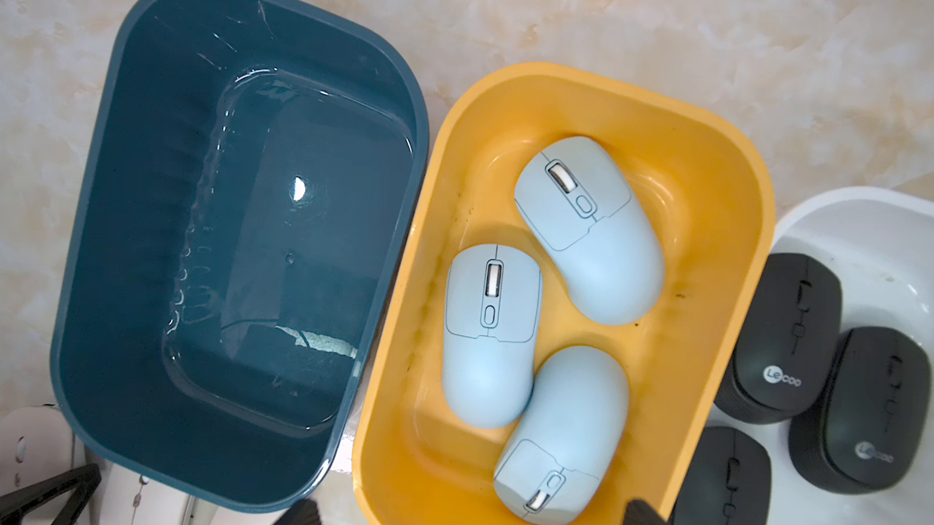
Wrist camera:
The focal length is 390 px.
Give your best guess for how wide the mouse @ (583, 216) is. Give it in millimeters.
About 54 millimeters.
Can you measure the yellow bin @ (693, 169) to the mouse @ (583, 216)? Give it in millimeters.
About 64 millimeters.
what length is the mouse @ (583, 216)
Give it in millimeters.
About 107 millimeters.
